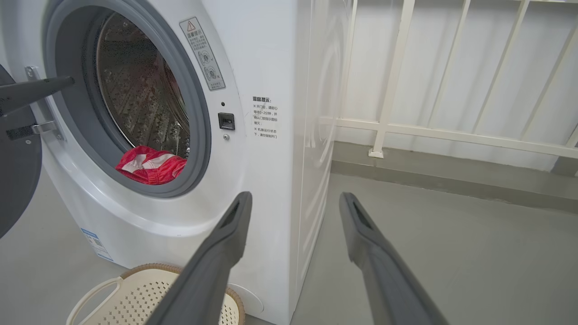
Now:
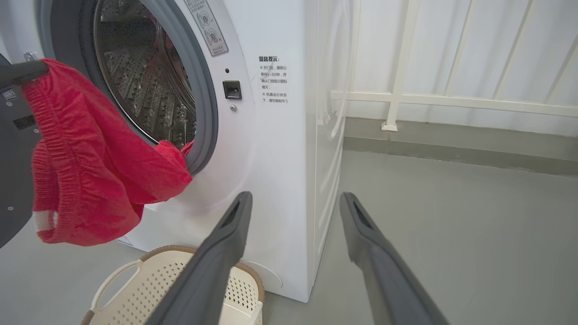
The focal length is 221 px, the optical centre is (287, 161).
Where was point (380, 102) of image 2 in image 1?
[368, 130]
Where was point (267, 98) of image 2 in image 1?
[258, 133]
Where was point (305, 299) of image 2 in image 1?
[286, 323]
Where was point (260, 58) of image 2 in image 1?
[254, 98]
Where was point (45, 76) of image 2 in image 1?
moved
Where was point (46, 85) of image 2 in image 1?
moved
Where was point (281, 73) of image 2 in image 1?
[272, 112]
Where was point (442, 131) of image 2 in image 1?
[425, 160]
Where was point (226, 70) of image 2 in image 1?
[222, 103]
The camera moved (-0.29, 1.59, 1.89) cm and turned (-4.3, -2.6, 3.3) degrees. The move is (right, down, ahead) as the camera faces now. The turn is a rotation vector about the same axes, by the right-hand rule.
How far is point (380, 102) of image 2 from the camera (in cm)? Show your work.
In image 1: (368, 130)
Lens distortion: small
With the camera's turn undone = (368, 130) rotated by (4.3, 2.6, -3.3) degrees = (378, 107)
Parallax in y = 107 - 102 = 5 px, too small to triangulate
Depth by eye ~ 97.0 cm
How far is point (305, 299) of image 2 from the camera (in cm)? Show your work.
In image 1: (286, 323)
Lens distortion: small
With the camera's turn undone = (286, 323) rotated by (4.3, 2.6, -3.3) degrees = (304, 299)
Parallax in x = 304 - 305 = -1 px, too small to triangulate
Depth by eye ~ 42.6 cm
